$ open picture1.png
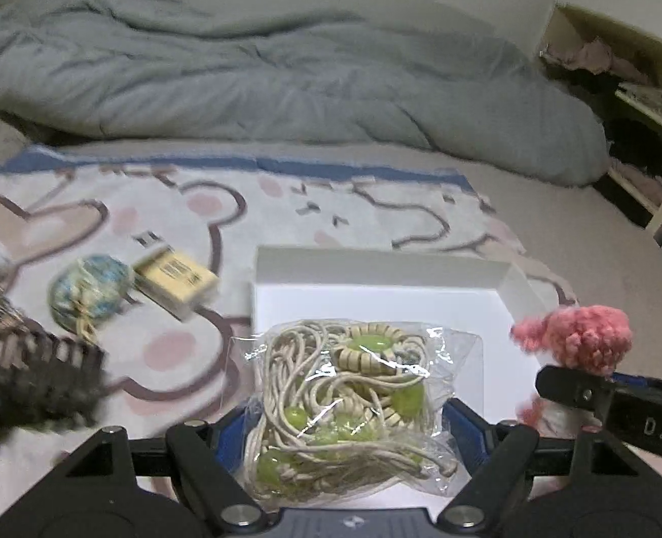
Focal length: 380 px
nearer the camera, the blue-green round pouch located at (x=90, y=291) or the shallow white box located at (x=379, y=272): the blue-green round pouch
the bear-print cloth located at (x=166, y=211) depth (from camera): 17.3 inches
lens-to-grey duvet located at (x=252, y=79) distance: 26.7 inches
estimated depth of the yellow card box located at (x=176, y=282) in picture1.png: 12.9 inches
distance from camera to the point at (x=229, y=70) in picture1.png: 27.3 inches
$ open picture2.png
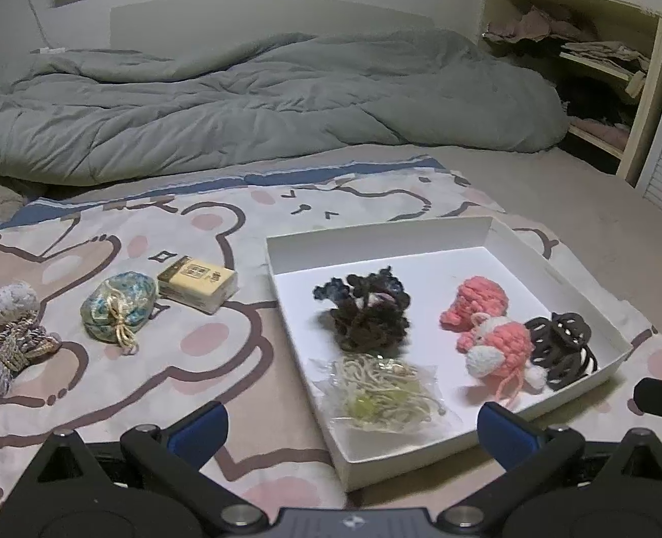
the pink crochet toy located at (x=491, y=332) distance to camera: 11.7 inches
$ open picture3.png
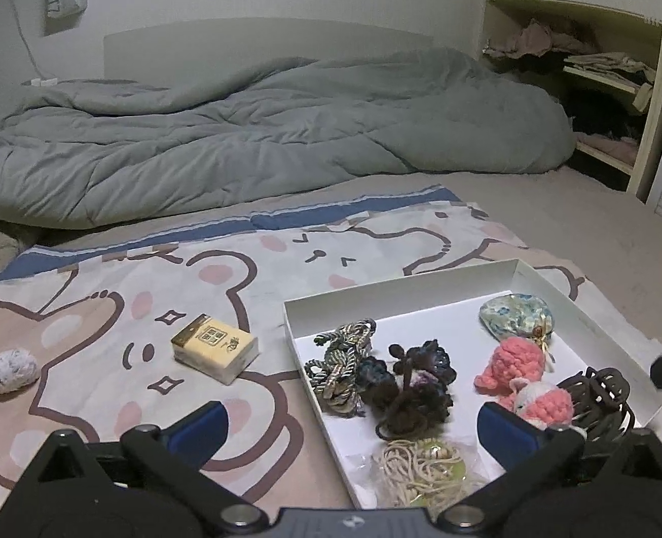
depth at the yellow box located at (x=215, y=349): 13.3 inches
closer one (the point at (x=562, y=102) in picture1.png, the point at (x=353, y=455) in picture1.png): the point at (x=353, y=455) in picture1.png
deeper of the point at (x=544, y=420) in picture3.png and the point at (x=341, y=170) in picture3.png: the point at (x=341, y=170) in picture3.png
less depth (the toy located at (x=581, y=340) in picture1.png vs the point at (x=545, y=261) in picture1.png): the toy located at (x=581, y=340) in picture1.png
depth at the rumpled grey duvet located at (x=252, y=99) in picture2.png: 31.4 inches
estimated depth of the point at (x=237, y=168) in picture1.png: 21.5 inches
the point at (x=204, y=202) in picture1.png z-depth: 18.4 inches
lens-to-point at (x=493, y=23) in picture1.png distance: 43.9 inches
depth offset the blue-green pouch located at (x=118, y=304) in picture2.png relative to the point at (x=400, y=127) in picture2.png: -21.5 inches
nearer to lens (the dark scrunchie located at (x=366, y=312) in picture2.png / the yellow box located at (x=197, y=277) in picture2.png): the dark scrunchie
